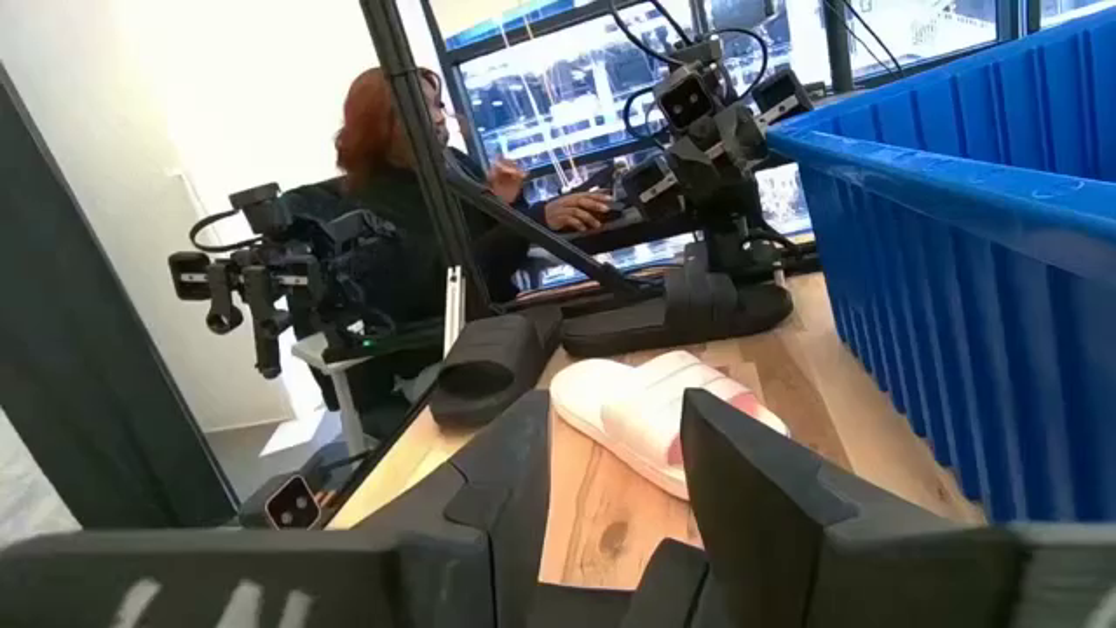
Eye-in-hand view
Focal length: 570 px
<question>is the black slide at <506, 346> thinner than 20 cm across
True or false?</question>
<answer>true</answer>
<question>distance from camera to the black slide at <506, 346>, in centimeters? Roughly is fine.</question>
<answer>61 cm</answer>
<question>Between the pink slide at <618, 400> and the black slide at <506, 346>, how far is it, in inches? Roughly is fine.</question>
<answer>8 in</answer>
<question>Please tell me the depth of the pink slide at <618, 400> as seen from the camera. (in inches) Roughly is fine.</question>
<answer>17 in</answer>
